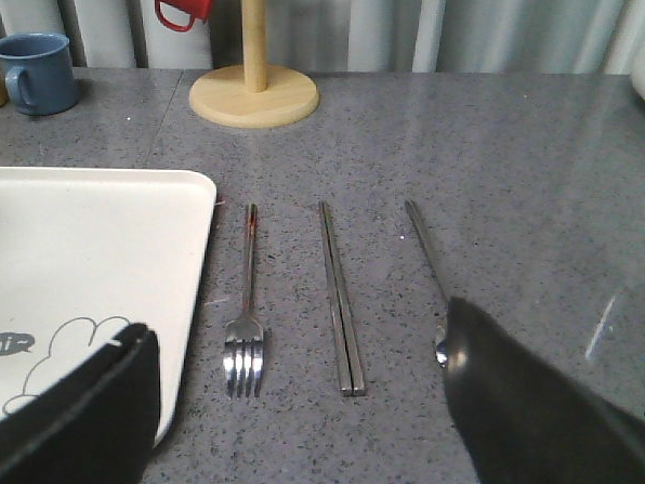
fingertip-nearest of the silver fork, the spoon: The silver fork.
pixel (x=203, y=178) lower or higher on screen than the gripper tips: Higher.
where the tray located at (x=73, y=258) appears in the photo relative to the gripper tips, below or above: Above.
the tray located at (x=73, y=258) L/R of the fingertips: Left.
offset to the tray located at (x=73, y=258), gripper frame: 16.8 cm to the left, 9.9 cm down, 25.8 cm forward.
